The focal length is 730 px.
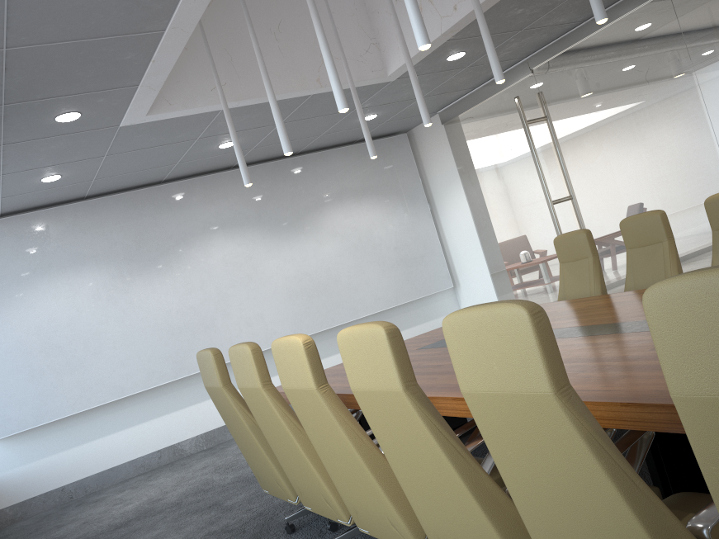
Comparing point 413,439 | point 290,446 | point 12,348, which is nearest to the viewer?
point 413,439

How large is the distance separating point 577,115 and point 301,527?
18.5 ft

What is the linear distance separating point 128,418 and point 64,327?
1.39 m

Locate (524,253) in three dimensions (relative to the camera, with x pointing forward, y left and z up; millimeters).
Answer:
(9848, -2205, 212)

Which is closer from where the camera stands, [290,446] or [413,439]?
[413,439]

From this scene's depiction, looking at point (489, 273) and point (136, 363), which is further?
point (489, 273)

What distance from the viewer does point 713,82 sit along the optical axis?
22.8ft

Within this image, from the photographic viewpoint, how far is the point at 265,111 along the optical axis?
300 inches

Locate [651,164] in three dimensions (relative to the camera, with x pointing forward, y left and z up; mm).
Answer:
(7770, -3076, 1106)

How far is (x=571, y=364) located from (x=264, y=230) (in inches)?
275

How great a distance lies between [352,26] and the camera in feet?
24.8

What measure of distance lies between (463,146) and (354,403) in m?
6.50

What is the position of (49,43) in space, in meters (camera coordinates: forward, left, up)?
(4.42, 1.90, 1.39)

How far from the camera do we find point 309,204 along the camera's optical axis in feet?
34.0

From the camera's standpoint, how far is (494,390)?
7.15 ft

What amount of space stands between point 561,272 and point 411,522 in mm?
3886

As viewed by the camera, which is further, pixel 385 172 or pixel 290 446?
pixel 385 172

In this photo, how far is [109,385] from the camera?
29.0 ft

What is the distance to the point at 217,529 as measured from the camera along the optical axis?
227 inches

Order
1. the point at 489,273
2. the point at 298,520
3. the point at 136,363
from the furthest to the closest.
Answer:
the point at 489,273 → the point at 136,363 → the point at 298,520

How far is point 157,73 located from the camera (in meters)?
5.47

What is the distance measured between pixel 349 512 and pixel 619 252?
5.53 meters

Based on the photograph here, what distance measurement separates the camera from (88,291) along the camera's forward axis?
888cm
